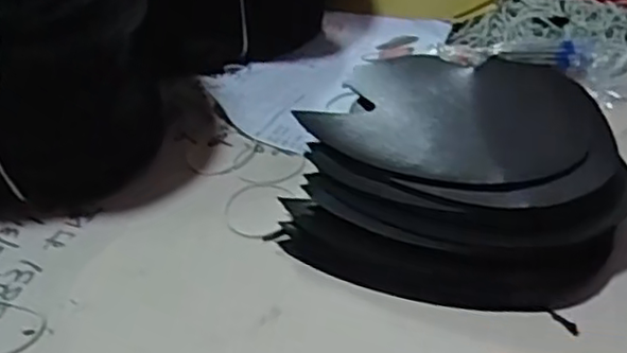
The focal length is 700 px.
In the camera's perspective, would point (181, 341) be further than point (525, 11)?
No

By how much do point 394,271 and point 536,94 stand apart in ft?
0.577

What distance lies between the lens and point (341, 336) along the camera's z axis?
391 mm

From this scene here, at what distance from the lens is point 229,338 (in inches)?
15.60

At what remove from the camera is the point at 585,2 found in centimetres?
60.3

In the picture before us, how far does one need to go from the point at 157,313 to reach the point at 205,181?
0.119m

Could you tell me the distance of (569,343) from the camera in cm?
37.3

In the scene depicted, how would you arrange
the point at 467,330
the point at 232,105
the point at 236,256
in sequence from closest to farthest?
the point at 467,330 < the point at 236,256 < the point at 232,105

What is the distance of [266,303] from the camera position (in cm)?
41.1

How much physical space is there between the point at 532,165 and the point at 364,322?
0.453 feet

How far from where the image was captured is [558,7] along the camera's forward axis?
23.63 inches

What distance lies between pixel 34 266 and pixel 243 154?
0.163 m

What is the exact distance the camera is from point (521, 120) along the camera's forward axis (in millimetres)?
459

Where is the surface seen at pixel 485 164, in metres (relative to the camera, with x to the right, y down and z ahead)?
(0.105, -0.007, 0.426)

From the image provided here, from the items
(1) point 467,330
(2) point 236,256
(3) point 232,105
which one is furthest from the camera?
(3) point 232,105

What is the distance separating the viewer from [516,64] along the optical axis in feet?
1.752

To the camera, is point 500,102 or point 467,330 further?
point 500,102

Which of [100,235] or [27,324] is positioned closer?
[27,324]

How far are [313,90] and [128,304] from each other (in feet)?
0.847

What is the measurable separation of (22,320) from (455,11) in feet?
1.419

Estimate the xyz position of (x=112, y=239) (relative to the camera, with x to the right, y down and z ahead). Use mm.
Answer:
(-130, 41, 464)

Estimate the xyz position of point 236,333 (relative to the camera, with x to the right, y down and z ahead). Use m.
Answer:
(-0.043, 0.088, 0.399)

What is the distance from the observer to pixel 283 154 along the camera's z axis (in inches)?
20.67
